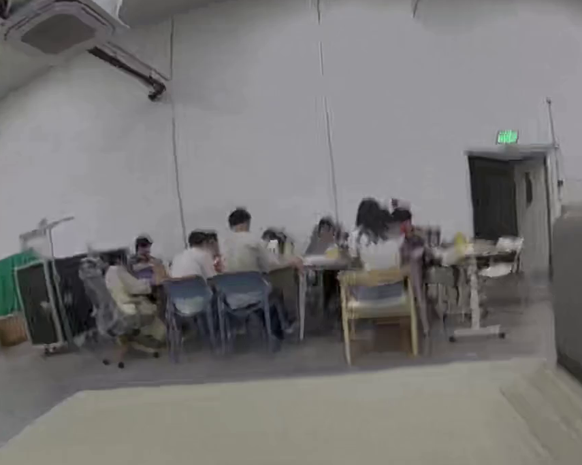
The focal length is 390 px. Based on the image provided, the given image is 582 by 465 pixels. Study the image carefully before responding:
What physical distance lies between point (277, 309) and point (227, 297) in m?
0.519

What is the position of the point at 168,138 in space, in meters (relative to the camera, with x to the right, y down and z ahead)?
(-2.159, -1.699, 6.662)

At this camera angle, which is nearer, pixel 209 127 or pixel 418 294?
pixel 418 294

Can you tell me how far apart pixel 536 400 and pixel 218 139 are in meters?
6.281

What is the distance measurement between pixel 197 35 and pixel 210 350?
5572mm

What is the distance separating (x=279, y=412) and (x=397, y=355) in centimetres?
198.3

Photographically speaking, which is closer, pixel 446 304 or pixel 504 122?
pixel 446 304

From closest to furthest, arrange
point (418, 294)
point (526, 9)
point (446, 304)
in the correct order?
point (418, 294), point (446, 304), point (526, 9)

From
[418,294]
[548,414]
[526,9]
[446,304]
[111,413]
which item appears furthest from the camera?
[526,9]

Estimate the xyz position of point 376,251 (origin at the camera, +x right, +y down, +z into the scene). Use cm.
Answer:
(62.5, 13.1, 283.1)

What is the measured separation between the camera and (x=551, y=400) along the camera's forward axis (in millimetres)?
802

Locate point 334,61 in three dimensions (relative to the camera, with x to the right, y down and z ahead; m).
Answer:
(0.583, -2.839, 6.105)

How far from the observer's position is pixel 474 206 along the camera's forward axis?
593.7 cm

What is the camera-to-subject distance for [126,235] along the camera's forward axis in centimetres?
685.0

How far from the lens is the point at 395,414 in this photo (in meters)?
0.931

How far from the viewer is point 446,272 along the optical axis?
3.522 metres

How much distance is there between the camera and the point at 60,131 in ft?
23.517

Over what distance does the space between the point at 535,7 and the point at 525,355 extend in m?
6.483

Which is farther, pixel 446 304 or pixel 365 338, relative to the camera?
pixel 446 304

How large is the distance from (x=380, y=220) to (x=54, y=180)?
708.9 centimetres

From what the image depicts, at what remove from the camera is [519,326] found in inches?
121.04

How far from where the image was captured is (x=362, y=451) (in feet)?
2.551

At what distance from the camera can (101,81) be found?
6978 millimetres
